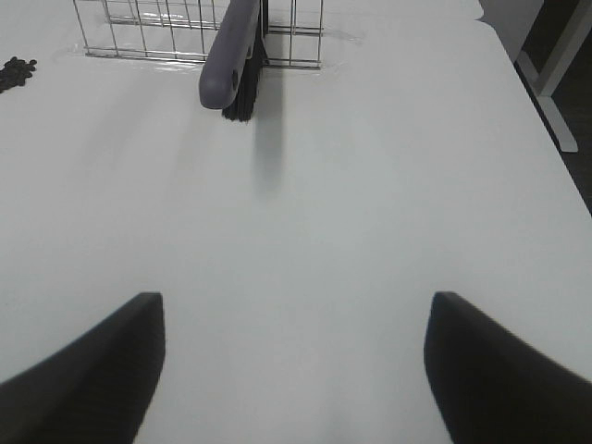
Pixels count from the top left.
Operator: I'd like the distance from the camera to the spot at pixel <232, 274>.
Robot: 395 millimeters
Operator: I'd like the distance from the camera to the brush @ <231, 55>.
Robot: 379 millimeters
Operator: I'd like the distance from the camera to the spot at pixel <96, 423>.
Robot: 82 millimeters
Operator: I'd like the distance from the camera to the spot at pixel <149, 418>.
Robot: 319 millimeters
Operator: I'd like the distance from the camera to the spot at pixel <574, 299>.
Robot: 392 millimeters
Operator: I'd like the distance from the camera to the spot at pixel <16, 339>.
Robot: 352 millimeters
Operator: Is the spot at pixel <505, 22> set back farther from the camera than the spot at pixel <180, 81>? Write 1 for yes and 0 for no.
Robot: 1
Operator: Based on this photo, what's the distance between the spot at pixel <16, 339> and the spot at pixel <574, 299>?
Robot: 447 millimeters
